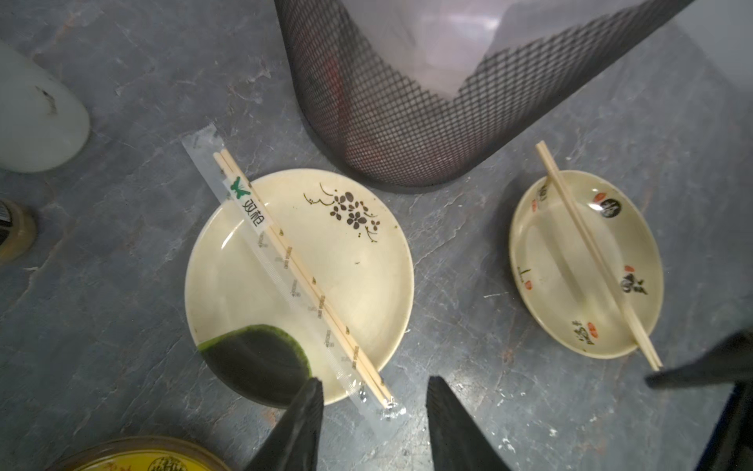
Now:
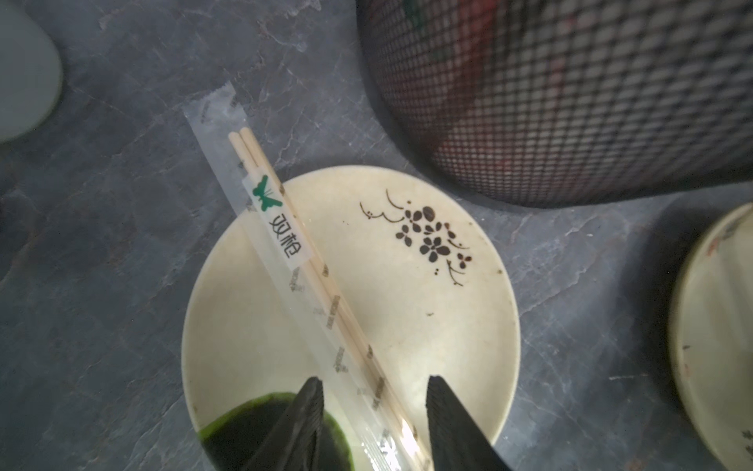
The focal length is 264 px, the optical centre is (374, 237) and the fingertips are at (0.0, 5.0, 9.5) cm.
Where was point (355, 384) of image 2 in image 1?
[306, 304]
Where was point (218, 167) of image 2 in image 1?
[206, 174]
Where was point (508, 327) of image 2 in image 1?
[405, 261]
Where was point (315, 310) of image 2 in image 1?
[276, 258]
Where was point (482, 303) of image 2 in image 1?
[389, 250]
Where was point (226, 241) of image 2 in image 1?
[212, 222]
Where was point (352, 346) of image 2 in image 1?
[303, 279]
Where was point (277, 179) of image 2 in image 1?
[246, 179]
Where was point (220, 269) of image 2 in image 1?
[209, 239]
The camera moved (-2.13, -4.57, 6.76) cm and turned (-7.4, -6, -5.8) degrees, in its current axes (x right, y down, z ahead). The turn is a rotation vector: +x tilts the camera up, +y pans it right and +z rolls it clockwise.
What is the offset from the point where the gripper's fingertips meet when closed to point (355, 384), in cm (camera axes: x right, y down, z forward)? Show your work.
Match in image 1: (306, 304)
Lens distortion: small
With the camera's turn undone = (306, 304) rotated by (7.4, 6, 5.8) degrees = (332, 262)
Parallax in y = 262 - 384 = -122 px
Pixels from centre = 262 - 237 = 25 px
Depth = (focal length × move down - pixels from centre × move ahead) / parallax = (264 × (-4.57) - 25 × 6.76) / (-122) = (-1206.48 - 169) / (-122) = -1375.48 / (-122) = 11.3 cm
Right of the camera ≈ -0.8 cm
Down from the camera ≈ 5.9 cm
Offset = (right, down, depth) - fingertips = (-0.8, 5.9, 11.3) - (0.0, 5.0, 9.5) = (-0.8, 0.9, 1.8) cm
Between the fingers? maybe
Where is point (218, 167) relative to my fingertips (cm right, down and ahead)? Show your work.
Match in image 1: (206, 174)
Lens distortion: small
With the camera's turn undone = (206, 174) rotated by (7.4, 6, 5.8) degrees = (245, 126)
Parallax in y = 126 - 167 = -41 px
Pixels from centre = 126 - 237 = -111 px
Depth = (focal length × move down - pixels from centre × move ahead) / parallax = (264 × (-4.57) - (-111) × 6.76) / (-41) = (-1206.48 - (-750.36)) / (-41) = -456.12 / (-41) = 11.1 cm
Right of the camera ≈ -6.5 cm
Down from the camera ≈ -2.8 cm
Offset = (right, down, depth) - fingertips = (-6.5, -2.8, 11.1) - (0.0, 5.0, 9.5) = (-6.5, -7.8, 1.6) cm
Between the fingers? no
